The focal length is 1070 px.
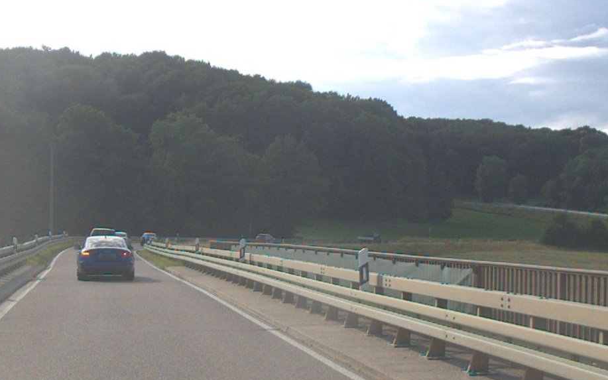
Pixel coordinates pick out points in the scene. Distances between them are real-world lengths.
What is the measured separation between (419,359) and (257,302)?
9069 mm

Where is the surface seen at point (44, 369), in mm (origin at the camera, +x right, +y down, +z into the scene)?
(-2712, 1792, 10962)

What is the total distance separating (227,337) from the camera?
567 inches

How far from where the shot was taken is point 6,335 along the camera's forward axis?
14.4 m

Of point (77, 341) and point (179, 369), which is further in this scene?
point (77, 341)

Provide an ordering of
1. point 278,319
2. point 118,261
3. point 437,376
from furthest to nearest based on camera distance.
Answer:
point 118,261 > point 278,319 > point 437,376

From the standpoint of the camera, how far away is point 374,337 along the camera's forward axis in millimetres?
13422

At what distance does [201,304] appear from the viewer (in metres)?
20.4

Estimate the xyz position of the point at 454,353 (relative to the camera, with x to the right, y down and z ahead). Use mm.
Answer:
(1625, 1694, 11751)

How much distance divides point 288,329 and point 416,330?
87.3 inches

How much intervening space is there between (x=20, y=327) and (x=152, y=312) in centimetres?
317

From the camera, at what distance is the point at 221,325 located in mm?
16299

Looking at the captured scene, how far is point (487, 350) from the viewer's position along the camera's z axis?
1096 centimetres

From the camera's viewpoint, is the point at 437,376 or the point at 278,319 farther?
the point at 278,319

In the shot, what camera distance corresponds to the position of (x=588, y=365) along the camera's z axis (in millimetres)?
8062

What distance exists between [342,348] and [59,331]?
4.47 metres

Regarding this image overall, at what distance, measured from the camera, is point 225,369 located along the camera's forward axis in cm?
1112

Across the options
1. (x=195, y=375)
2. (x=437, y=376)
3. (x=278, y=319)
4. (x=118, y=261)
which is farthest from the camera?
(x=118, y=261)

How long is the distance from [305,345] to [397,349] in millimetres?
1762

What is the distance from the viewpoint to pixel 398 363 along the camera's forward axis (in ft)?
35.7

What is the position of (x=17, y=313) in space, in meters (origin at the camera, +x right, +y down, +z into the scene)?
(-5.00, 2.05, 18.30)

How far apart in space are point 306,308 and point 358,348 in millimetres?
5530
